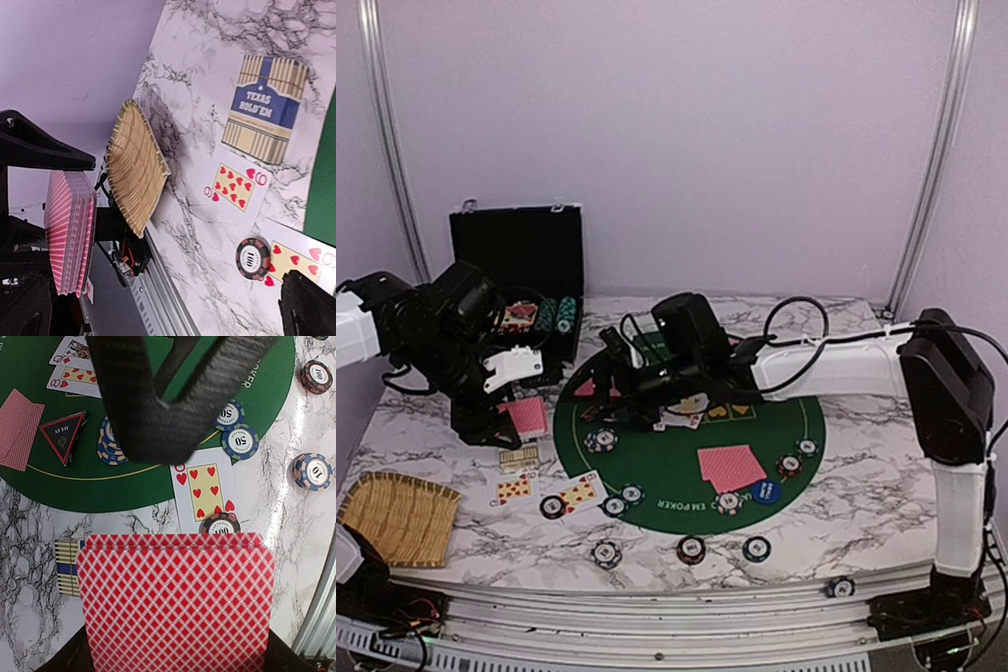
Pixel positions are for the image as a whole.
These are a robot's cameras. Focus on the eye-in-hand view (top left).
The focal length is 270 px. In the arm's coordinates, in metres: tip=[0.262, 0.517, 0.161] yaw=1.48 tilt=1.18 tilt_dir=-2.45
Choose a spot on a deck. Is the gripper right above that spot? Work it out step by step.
Deck: pixel (70, 232)
Spot straight below the gripper: (334, 249)
Gap right in the picture ~ -0.040 m
Gap up in the picture ~ 0.021 m
Picture right, in the arm's axes = (cos(yaw), sin(yaw)) = (cos(1.48), sin(1.48)) = (0.091, 0.996)
Picture up, in the arm's axes = (-sin(yaw), cos(yaw)) = (-0.996, 0.091)
Move = gap right * picture right + gap up * picture up = -0.040 * (0.091, 0.996) + 0.021 * (-0.996, 0.091) = (-0.025, -0.038) m
Goal = tip + move = (0.262, 0.517) + (-0.025, -0.038) = (0.237, 0.479) m
Distance to move = sqrt((-0.025)**2 + (-0.038)**2) = 0.045 m
Lined up (within 0.02 m)? 0.045 >= 0.02, so no
